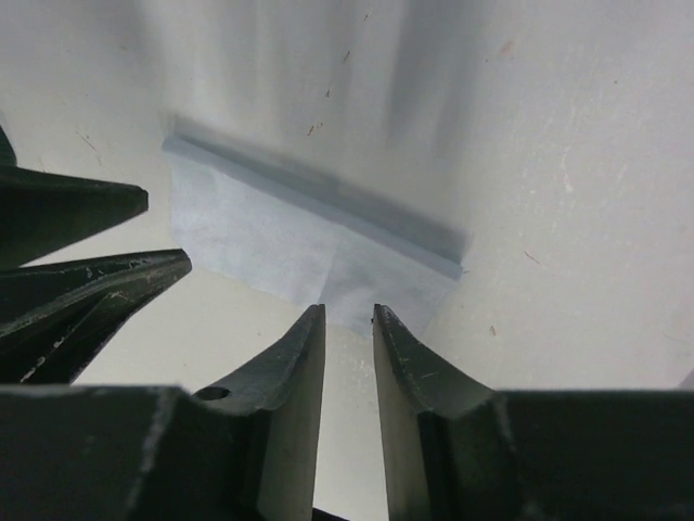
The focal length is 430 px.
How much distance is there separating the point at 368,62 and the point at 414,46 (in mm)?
17

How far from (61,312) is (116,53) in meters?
0.12

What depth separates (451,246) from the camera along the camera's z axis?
0.18m

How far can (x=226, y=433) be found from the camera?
4.3 centimetres

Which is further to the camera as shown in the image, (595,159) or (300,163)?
(300,163)

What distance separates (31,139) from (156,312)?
0.11 meters

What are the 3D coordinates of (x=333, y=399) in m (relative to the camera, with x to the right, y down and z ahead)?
(-0.011, 0.081, 0.252)

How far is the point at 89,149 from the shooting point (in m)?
0.21

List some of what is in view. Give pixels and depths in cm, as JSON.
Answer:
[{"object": "cloth", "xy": [271, 233], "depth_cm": 20.2}]

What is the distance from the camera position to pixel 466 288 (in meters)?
0.19

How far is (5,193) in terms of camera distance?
4.87 inches

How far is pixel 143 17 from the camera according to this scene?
0.17 metres

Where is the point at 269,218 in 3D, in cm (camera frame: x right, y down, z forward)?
(-3.8, -2.1, 19.7)

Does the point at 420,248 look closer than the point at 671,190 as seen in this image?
No

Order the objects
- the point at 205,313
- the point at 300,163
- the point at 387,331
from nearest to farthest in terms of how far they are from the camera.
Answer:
the point at 387,331 < the point at 300,163 < the point at 205,313

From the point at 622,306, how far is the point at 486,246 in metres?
0.06

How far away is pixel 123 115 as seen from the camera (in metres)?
0.19

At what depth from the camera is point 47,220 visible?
5.55 inches
